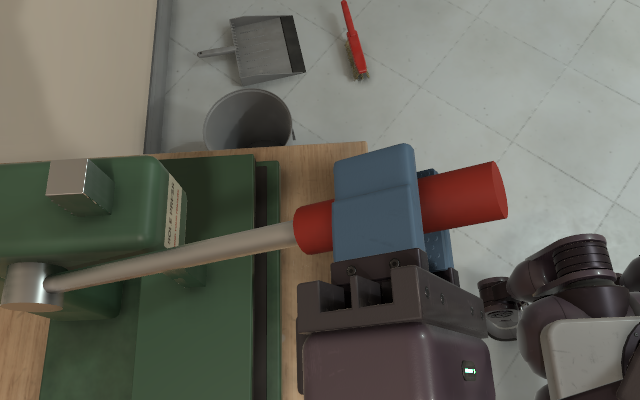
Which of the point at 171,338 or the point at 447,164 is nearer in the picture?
the point at 171,338

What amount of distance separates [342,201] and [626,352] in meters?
0.807

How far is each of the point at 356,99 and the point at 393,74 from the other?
15.2 centimetres

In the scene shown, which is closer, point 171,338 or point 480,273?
point 171,338

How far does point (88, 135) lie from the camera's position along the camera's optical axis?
127.9 cm

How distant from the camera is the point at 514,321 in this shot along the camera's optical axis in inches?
49.85

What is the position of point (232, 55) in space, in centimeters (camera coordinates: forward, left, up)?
(183.9, 29.9, 49.3)

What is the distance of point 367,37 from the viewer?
5.993 feet

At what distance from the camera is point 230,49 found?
70.26 inches

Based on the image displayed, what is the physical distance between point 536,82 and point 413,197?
5.473ft

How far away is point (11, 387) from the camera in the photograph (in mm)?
631

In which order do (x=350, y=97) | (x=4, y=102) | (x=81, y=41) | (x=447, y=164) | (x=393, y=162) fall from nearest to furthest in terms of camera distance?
(x=393, y=162) → (x=4, y=102) → (x=81, y=41) → (x=447, y=164) → (x=350, y=97)

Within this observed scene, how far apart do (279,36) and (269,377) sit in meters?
1.466

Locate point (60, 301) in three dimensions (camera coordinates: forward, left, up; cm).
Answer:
(38.5, 18.5, -7.3)

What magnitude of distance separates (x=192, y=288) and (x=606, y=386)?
0.469 meters

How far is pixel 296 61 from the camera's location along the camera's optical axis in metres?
1.807

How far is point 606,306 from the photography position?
0.919m

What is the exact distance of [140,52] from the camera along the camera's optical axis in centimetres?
164.1

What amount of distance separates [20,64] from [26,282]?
31.96 inches

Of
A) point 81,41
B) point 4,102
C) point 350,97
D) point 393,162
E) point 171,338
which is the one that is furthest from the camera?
point 350,97

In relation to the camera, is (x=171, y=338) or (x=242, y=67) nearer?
(x=171, y=338)

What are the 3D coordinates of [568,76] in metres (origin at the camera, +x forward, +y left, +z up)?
(1.720, -0.793, 0.394)

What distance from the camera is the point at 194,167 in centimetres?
63.6
